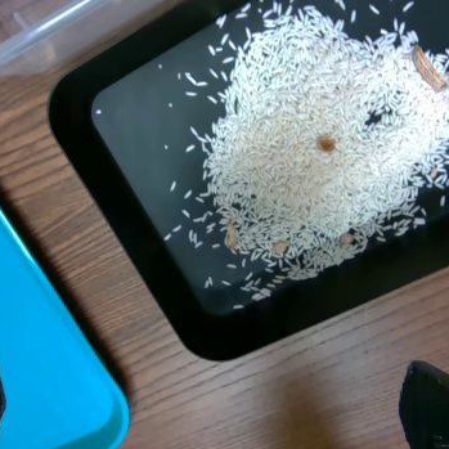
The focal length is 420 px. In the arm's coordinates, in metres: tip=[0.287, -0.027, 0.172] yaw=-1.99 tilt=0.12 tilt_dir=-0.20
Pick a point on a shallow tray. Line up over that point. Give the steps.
Shallow tray: pixel (116, 122)
Going straight down, the gripper lands at: (209, 198)
Gap right in the image ≈ -0.057 m
Gap up in the image ≈ 0.048 m
Image right, in the arm's axes = (cos(yaw), sin(yaw)) = (cos(-1.99), sin(-1.99)) = (-0.407, -0.913)
Image up, in the arm's axes = (-sin(yaw), cos(yaw)) = (0.913, -0.407)
Move = gap right · image right + gap up · image up = -0.057 · (-0.407, -0.913) + 0.048 · (0.913, -0.407) = (0.067, 0.033) m
New position = tip + move = (0.287, -0.027) + (0.067, 0.033) = (0.354, 0.006) m
Length of the move = √(0.067² + 0.033²) = 0.075 m
Lined up to begin with (within 0.02 m)? 0.075 ≥ 0.02, so no
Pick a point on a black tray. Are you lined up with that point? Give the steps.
Black tray: pixel (221, 333)
Going straight down, the gripper lands at: (209, 198)
Gap right in the image ≈ 0.010 m
Gap up in the image ≈ -0.092 m
Image right, in the arm's axes = (cos(yaw), sin(yaw)) = (cos(-1.99), sin(-1.99)) = (-0.407, -0.913)
Image up, in the arm's axes = (-sin(yaw), cos(yaw)) = (0.913, -0.407)
Move = gap right · image right + gap up · image up = 0.010 · (-0.407, -0.913) + (-0.092) · (0.913, -0.407) = (-0.088, 0.028) m
New position = tip + move = (0.287, -0.027) + (-0.088, 0.028) = (0.199, 0.001) m
Length of the move = √((-0.088)² + 0.028²) = 0.092 m
Lined up (within 0.02 m)? 0.092 ≥ 0.02, so no
